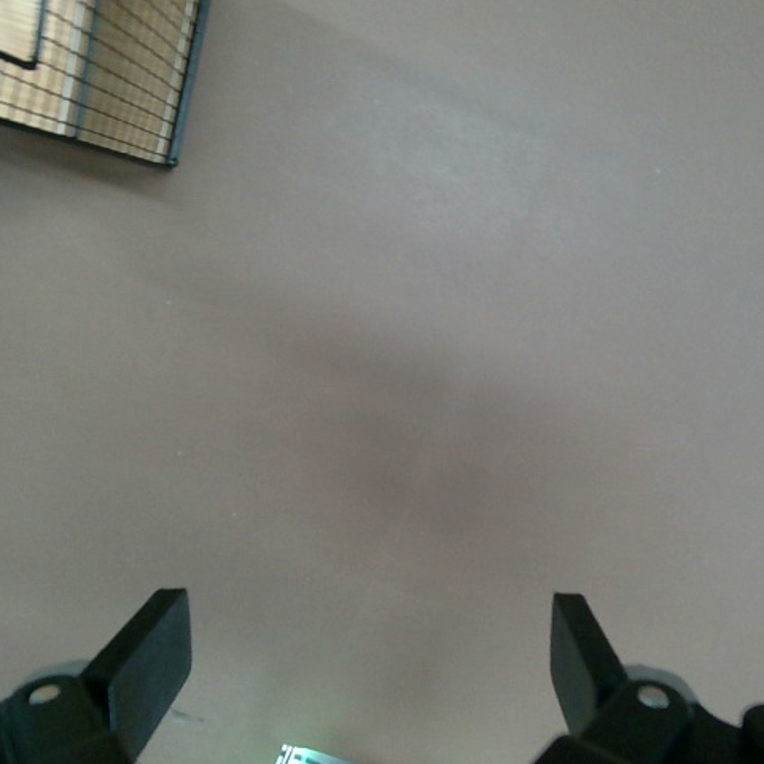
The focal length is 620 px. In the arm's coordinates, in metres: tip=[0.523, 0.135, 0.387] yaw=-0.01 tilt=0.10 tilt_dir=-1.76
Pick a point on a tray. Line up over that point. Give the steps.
Tray: pixel (80, 80)
Where the gripper would land: (408, 358)
Offset right in the image ≈ -0.188 m
Offset up in the image ≈ 0.194 m
Image right, in the arm's axes = (cos(yaw), sin(yaw)) = (cos(-0.01), sin(-0.01)) = (1.000, -0.010)
Image up, in the arm's axes = (-sin(yaw), cos(yaw)) = (0.010, 1.000)
Move = offset right × image right + offset up × image up = -0.188 × (1.000, -0.010) + 0.194 × (0.010, 1.000) = (-0.186, 0.196) m
Goal = tip + move = (0.523, 0.135) + (-0.186, 0.196) = (0.337, 0.331) m
Length of the move = √((-0.186)² + 0.196²) = 0.270 m
Lined up before the move (within 0.02 m)? 0.270 ≥ 0.02, so no
